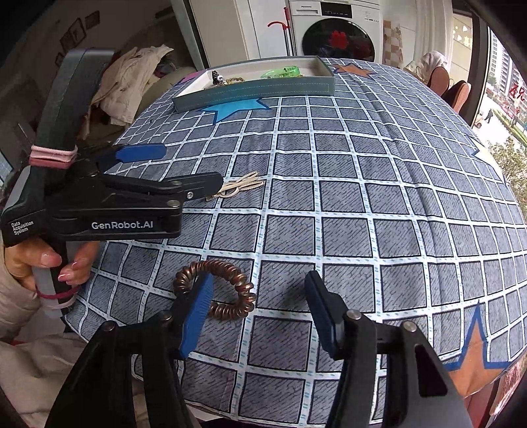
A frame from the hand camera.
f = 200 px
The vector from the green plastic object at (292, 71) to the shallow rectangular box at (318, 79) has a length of 2.5 inches.
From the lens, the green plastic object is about 11.1 inches away.
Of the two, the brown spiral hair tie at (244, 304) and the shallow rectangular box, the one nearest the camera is the brown spiral hair tie.
